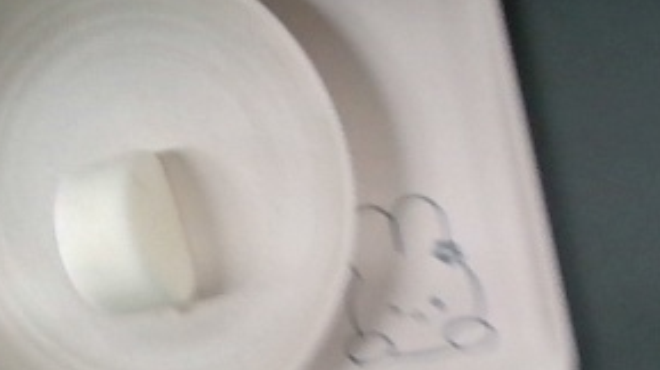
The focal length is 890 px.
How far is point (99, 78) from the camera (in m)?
0.354
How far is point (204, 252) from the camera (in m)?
0.350
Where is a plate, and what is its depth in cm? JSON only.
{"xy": [7, 67], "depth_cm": 35.5}
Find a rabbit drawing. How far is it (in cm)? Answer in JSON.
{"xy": [416, 288], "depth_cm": 34.0}
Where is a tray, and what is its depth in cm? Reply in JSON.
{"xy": [498, 67], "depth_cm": 32.1}
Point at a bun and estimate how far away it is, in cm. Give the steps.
Pixel: (131, 229)
Edge pixels: (98, 167), (144, 309)
Apparent size = sqrt((144 - 98)^2 + (309 - 167)^2) = 149 px
Physical size: about 5.6 cm
Distance from the camera = focal length * physical size / apparent size = 890 * 5.6 / 149 = 33.4 cm
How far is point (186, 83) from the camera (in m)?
0.344
